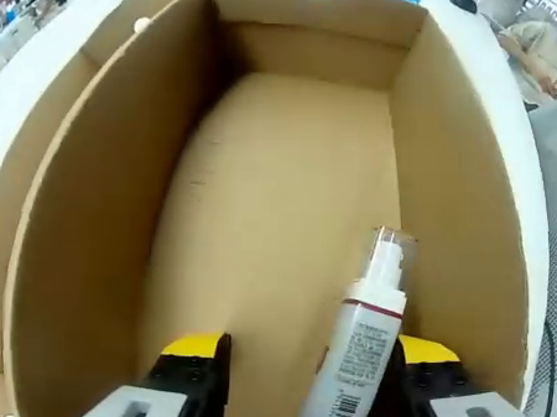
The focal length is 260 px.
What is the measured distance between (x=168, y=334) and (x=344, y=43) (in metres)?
0.222

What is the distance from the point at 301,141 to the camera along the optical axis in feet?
0.564

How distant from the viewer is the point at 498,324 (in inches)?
2.25

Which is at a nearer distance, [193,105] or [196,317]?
[196,317]

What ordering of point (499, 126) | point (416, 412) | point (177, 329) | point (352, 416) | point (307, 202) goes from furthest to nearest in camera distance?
point (499, 126) → point (307, 202) → point (177, 329) → point (352, 416) → point (416, 412)

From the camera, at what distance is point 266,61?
187 millimetres

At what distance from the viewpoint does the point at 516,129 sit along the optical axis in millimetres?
204

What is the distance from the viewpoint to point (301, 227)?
0.487 feet

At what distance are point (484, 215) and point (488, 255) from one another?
0.050ft

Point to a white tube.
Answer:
(357, 355)

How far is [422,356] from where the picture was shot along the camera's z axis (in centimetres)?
7.5

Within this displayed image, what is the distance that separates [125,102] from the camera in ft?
0.330

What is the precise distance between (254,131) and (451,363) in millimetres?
173

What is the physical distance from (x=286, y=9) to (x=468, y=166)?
0.151m

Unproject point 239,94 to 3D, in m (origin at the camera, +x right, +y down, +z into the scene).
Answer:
(-0.033, -0.090, 0.192)

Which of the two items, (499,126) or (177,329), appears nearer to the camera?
(177,329)

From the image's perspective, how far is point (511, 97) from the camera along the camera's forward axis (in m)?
0.232

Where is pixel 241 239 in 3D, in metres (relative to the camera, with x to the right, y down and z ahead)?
(-0.021, 0.017, 0.145)
